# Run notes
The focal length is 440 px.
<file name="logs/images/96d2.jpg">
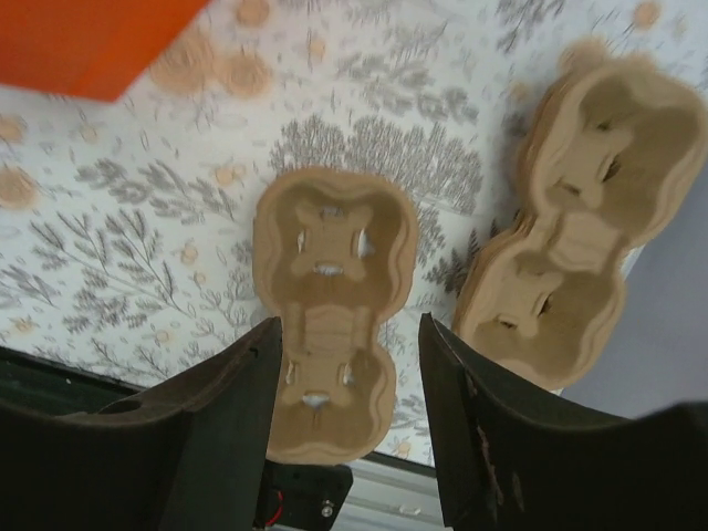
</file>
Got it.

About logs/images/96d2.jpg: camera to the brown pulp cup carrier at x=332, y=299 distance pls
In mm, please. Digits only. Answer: 302
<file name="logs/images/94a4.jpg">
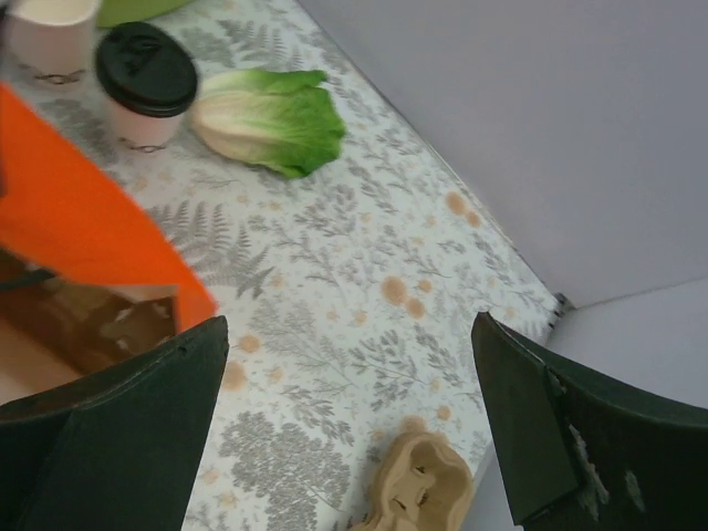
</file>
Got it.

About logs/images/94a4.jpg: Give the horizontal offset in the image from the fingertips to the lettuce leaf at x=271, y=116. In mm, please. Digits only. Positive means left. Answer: 93
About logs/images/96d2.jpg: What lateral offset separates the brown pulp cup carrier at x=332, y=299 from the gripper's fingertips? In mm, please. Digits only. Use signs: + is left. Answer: 14
